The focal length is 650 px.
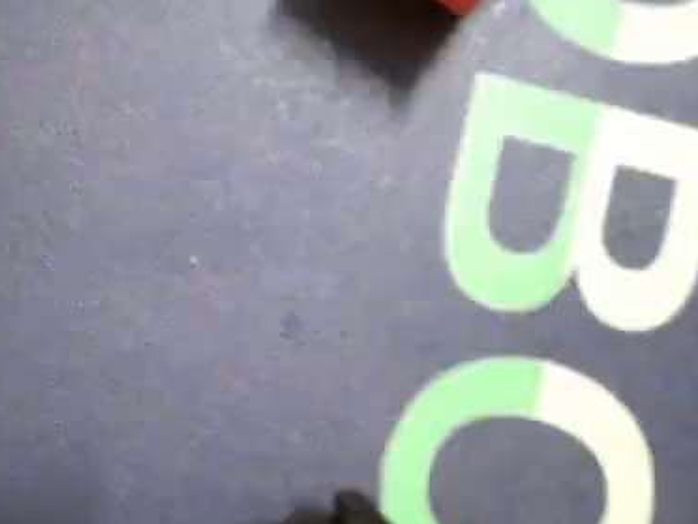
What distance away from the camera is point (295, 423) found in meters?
0.098

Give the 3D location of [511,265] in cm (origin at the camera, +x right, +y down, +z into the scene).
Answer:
(2.5, 0.1, 10.7)

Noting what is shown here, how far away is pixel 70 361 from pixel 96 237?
0.018 metres

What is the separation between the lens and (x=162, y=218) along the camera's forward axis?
93mm

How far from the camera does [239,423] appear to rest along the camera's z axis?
9.6 centimetres

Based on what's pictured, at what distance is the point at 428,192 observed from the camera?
0.104 m

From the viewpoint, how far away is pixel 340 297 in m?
0.100

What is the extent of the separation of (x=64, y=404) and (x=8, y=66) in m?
0.049

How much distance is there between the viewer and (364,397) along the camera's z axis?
101mm

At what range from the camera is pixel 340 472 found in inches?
3.94

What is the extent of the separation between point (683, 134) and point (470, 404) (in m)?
0.056

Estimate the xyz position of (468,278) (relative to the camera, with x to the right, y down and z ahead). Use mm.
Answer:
(18, 3, 105)

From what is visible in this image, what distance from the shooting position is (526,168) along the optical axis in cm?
10.8

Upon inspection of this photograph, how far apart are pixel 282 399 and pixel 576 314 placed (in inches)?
1.91

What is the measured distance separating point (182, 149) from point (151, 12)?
0.068ft

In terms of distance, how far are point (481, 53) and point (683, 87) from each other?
0.034m

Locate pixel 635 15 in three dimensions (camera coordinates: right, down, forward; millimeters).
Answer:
(45, -39, 112)

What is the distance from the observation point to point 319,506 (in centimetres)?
9.9
